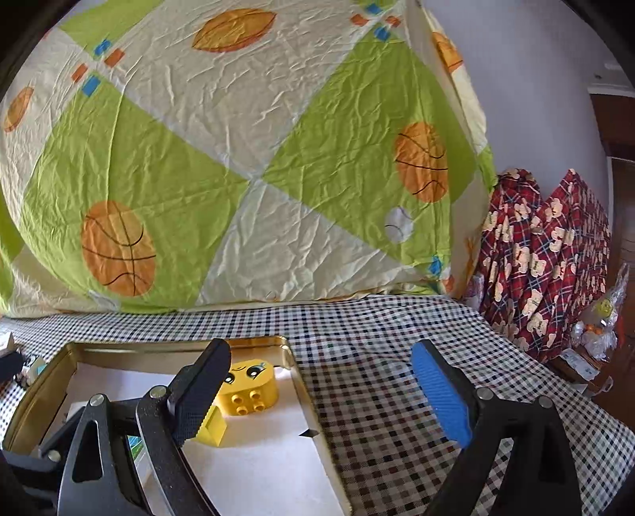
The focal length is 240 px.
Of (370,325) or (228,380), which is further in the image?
(370,325)

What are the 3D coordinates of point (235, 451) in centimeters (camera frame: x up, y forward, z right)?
(-14.0, 14.6, -6.7)

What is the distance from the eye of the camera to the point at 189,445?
0.142m

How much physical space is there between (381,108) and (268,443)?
19.56 inches

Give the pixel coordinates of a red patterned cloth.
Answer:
(544, 258)

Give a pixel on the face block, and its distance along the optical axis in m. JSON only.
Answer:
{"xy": [250, 381], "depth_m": 0.189}

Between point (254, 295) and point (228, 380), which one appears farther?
point (254, 295)

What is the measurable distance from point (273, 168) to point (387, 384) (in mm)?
326

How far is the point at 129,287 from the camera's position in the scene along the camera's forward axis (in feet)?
1.014

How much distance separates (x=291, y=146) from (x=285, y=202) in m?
0.089

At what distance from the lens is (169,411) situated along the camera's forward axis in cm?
6.0

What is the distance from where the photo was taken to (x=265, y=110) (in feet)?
1.001

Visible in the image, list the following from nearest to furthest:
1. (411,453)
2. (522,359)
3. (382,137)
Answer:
(411,453) < (522,359) < (382,137)

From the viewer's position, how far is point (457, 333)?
32.8 cm

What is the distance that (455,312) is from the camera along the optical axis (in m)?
0.374

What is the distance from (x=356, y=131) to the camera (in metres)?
0.355

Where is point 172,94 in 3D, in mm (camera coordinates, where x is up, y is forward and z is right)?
(277, 248, -228)

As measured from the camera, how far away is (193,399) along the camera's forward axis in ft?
0.233

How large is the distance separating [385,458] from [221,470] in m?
0.129
